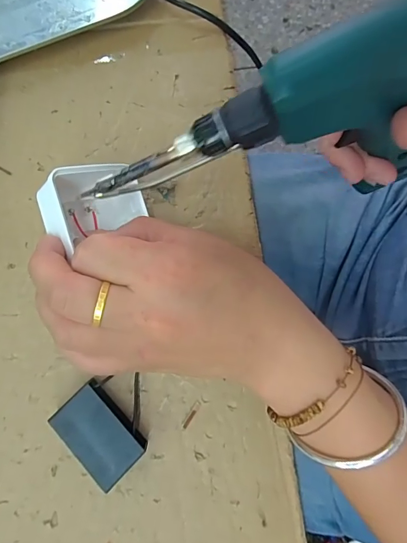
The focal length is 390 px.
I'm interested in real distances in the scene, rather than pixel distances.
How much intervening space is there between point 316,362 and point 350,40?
0.14m

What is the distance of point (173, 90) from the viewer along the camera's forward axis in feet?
0.81

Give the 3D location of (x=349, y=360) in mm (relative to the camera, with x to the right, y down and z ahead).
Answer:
(68, 39, 204)

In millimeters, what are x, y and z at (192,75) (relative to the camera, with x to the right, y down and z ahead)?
(-9, -138, 248)

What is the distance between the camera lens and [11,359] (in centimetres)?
23.1

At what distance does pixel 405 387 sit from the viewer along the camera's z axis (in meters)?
0.34

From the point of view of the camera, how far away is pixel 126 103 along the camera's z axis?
0.801 ft

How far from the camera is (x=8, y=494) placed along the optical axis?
22.7 centimetres

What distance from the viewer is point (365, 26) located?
138 millimetres

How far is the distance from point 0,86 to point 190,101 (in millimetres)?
133

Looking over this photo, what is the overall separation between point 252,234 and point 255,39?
1.12 meters

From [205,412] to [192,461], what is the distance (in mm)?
26

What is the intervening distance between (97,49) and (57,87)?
39mm

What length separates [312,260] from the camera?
41.9cm

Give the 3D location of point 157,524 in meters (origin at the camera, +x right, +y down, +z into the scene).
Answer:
(-0.028, 0.132, 0.232)

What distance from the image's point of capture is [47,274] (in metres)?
0.16

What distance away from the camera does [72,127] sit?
242 mm

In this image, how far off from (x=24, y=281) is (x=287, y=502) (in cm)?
19.4
